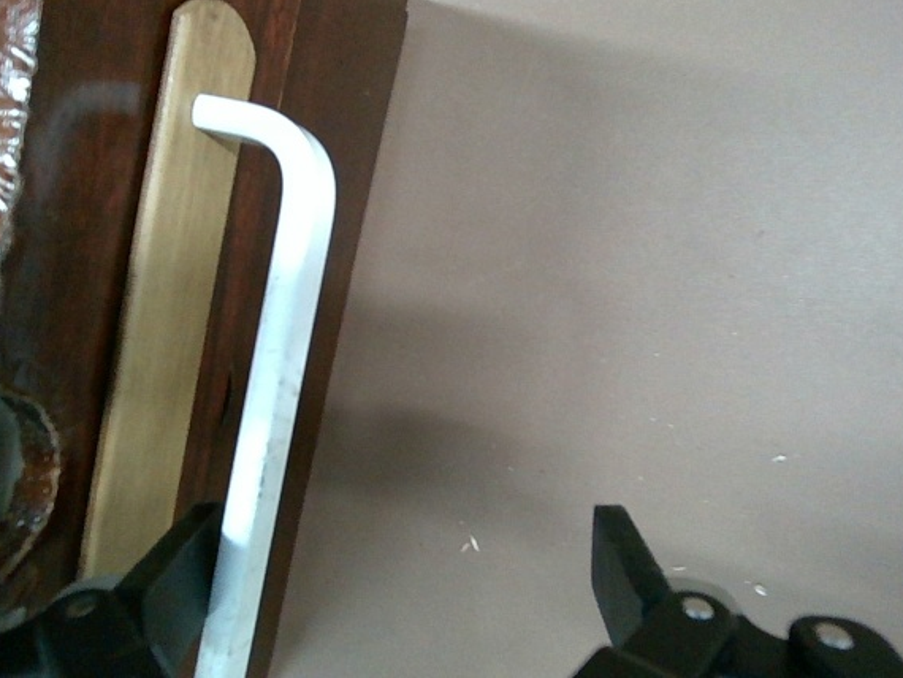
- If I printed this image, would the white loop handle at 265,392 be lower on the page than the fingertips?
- No
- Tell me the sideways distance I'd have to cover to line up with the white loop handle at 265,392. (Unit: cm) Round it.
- Left: 3 cm
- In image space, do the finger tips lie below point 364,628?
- No
